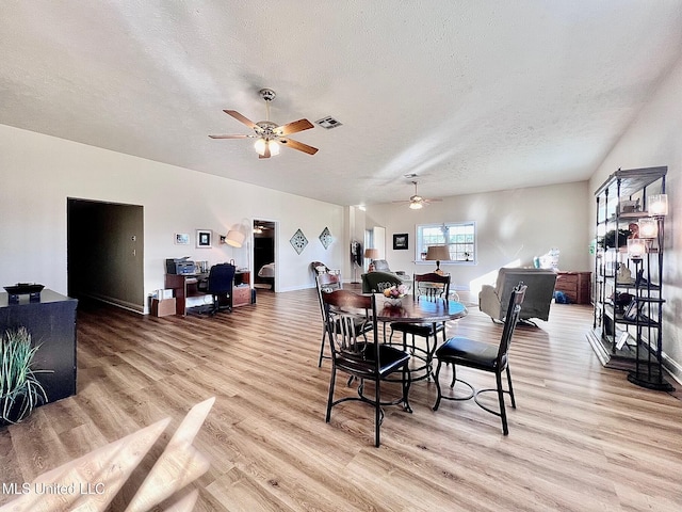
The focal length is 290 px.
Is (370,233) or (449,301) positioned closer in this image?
(449,301)

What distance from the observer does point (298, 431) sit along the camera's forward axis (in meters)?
1.98

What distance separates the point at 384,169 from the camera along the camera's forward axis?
19.7 feet

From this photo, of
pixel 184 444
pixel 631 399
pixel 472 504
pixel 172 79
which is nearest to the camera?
pixel 472 504

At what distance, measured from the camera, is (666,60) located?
8.68 feet

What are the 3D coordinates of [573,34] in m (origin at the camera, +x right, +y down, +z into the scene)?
(1.85, -1.76, 2.31)

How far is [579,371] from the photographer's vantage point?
2.92 meters

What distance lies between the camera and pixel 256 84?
2971 mm

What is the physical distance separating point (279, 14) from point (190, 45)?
2.84 feet

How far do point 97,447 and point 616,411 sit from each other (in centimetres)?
364

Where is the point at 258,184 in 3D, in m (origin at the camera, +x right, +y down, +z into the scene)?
(-2.08, -1.81, 7.31)

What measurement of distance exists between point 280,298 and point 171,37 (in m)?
5.86

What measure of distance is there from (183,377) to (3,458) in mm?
1203

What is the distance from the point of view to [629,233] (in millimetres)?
3129

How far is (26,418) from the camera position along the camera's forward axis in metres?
2.16

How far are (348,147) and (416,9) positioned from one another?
9.01ft

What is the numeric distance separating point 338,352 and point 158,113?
3.66 metres

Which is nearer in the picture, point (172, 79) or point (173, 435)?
point (173, 435)

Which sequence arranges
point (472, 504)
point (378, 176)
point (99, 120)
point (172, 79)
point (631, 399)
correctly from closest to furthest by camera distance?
1. point (472, 504)
2. point (631, 399)
3. point (172, 79)
4. point (99, 120)
5. point (378, 176)

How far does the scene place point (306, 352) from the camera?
353 centimetres

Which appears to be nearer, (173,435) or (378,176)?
(173,435)

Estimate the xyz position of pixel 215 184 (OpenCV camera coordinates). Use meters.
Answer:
(-2.84, -1.63, 6.58)

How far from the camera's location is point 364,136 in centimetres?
430
